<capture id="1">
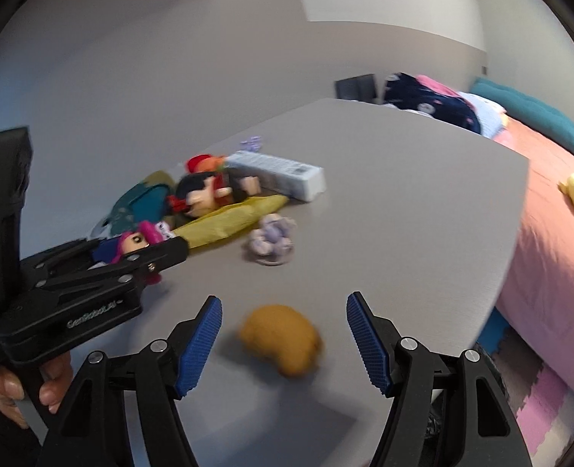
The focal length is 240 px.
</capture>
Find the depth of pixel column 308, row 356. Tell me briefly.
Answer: Looks like 4.5 in.
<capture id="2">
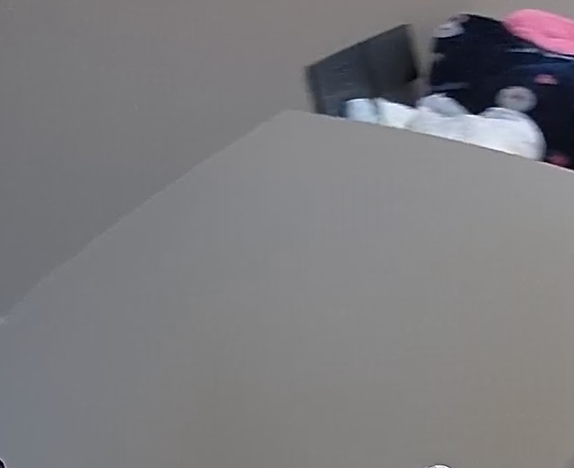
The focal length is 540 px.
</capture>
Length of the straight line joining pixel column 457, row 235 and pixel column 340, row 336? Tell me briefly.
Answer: Estimated: 4.2 in.
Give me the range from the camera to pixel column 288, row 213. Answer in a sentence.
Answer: It's 17.3 in away.
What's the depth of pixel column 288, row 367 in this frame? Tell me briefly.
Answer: Estimated at 11.9 in.
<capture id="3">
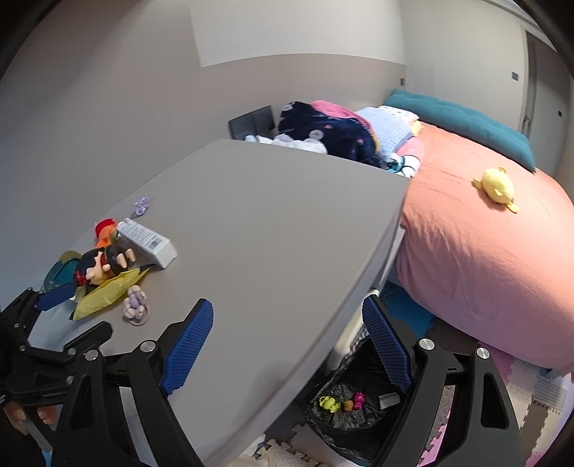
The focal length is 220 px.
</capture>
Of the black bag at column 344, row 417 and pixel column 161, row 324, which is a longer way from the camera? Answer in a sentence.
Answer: My answer is the black bag at column 344, row 417.
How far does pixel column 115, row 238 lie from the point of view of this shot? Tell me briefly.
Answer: 11.2 in from the camera.
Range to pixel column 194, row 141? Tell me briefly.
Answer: Maybe 19.4 in.
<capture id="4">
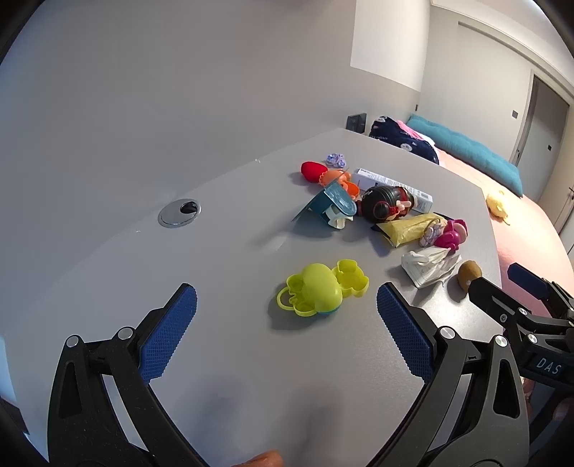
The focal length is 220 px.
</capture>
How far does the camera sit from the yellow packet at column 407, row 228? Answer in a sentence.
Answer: It's roughly 10.3 in from the lens.
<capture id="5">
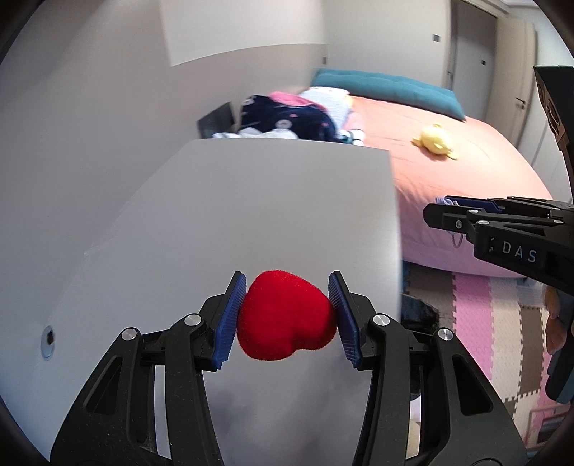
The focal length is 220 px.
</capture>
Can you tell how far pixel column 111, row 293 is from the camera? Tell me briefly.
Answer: 9.0 in.
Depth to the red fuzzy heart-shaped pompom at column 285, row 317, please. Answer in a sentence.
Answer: The camera is 3.6 in from the red fuzzy heart-shaped pompom at column 285, row 317.
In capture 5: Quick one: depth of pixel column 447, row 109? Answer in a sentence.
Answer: It's roughly 53.1 in from the lens.
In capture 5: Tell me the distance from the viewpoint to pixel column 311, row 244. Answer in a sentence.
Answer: It's about 10.5 in away.
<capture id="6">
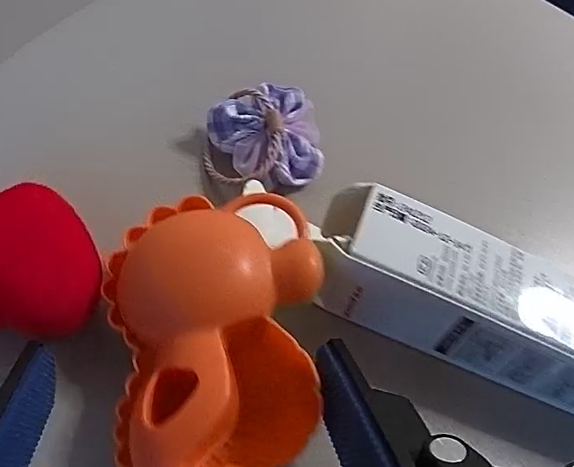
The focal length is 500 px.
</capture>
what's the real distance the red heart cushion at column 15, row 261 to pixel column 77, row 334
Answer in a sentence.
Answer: They're about 1.1 in apart.
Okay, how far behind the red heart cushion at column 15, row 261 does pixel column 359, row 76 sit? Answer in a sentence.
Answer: My estimate is 4.1 in.
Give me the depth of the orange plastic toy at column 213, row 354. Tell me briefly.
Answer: About 4.0 in.
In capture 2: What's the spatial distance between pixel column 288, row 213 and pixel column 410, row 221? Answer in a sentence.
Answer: That's roughly 4.3 in.
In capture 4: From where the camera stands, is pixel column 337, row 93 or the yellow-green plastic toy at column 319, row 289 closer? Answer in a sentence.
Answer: I'd say the yellow-green plastic toy at column 319, row 289.
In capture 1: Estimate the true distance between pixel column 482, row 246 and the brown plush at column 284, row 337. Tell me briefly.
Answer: 6.9 in or so.
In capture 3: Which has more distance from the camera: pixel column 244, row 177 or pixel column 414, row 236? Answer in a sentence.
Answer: Pixel column 414, row 236 is further away.
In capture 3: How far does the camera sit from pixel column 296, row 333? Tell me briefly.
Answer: About 6.8 in from the camera.
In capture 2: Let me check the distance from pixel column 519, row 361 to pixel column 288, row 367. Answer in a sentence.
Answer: My estimate is 5.1 in.
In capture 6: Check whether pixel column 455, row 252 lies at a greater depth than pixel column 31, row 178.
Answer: no
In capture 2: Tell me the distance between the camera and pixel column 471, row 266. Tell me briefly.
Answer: 12.4 in or so.
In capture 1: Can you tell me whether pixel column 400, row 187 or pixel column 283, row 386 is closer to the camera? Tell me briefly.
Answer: Going with pixel column 283, row 386.
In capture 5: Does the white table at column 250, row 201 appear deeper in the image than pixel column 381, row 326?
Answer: yes
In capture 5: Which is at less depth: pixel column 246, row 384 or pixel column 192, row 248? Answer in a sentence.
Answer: Pixel column 246, row 384 is nearer the lens.
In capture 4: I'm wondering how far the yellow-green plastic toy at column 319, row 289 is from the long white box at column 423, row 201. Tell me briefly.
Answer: Approximately 10.3 in.
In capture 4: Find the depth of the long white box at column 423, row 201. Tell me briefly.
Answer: Looks like 12.5 in.
